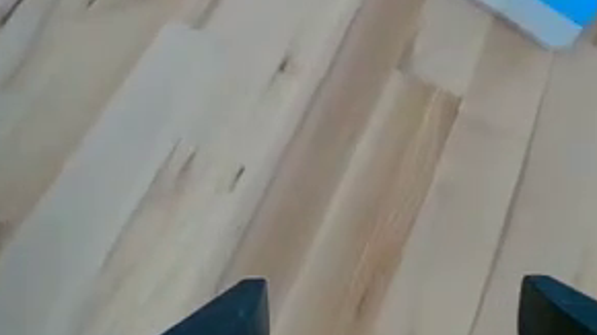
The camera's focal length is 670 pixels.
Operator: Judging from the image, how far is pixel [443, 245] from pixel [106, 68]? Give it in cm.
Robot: 21.0 cm
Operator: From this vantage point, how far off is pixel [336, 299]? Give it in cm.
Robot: 32.8 cm
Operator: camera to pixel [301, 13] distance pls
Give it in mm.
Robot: 415 mm
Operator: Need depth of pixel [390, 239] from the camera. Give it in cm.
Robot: 34.6 cm
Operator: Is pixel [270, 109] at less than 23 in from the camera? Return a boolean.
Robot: true
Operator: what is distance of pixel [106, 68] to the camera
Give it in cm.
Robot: 38.2 cm
